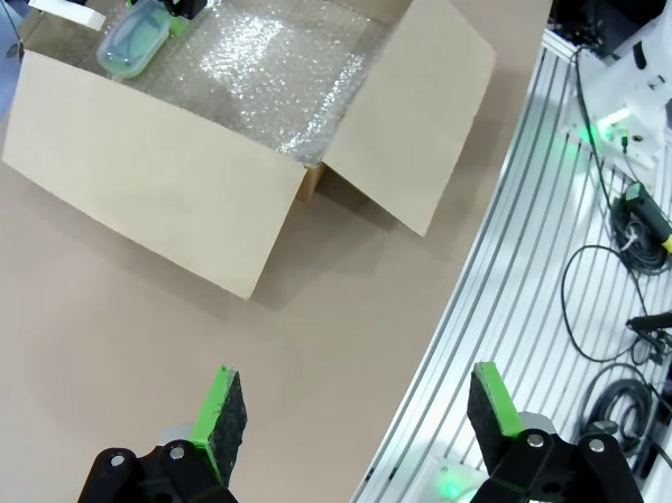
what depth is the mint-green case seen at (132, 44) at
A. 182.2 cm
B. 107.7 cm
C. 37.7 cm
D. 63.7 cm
C. 37.7 cm

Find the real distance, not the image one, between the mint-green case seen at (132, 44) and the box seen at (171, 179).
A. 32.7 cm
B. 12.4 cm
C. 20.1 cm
C. 20.1 cm

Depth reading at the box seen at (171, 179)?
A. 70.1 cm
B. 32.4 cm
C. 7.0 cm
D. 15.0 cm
B. 32.4 cm

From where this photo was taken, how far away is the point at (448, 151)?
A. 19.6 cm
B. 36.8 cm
B. 36.8 cm

